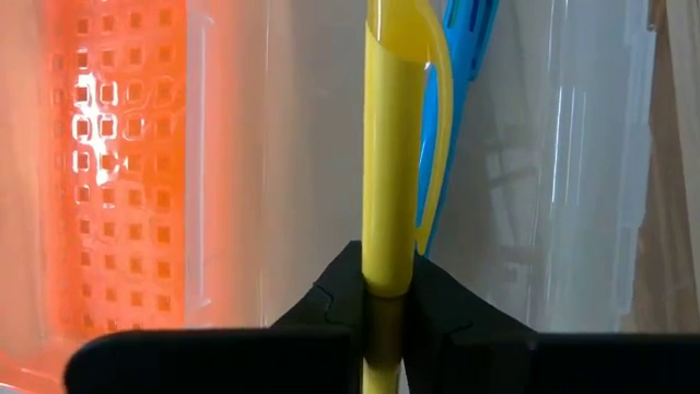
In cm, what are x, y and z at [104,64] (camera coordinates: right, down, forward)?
(-12.7, -7.0, 17.9)

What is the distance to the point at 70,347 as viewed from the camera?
0.619 feet

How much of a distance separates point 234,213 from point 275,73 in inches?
2.56

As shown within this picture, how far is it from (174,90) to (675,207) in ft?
0.680

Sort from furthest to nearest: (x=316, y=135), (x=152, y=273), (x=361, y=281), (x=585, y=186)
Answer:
(x=152, y=273) → (x=316, y=135) → (x=585, y=186) → (x=361, y=281)

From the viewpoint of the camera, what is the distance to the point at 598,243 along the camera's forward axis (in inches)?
4.88

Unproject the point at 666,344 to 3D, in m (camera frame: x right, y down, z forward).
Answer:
(0.031, 0.014, 0.035)

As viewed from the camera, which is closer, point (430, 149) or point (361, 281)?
point (361, 281)

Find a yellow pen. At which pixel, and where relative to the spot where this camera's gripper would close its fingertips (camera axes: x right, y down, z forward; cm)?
(391,142), offset (-0.3, -3.0, -4.5)

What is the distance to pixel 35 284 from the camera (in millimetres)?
190

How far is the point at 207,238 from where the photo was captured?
16.6 centimetres

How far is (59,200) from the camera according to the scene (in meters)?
0.190

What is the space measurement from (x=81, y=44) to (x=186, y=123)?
0.259 feet

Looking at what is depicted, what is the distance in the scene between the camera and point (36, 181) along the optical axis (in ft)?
0.620

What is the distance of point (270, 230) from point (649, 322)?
0.146 meters

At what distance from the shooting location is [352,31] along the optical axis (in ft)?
0.476

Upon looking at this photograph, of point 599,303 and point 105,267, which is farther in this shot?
point 105,267

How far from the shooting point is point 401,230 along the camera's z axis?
7.1cm
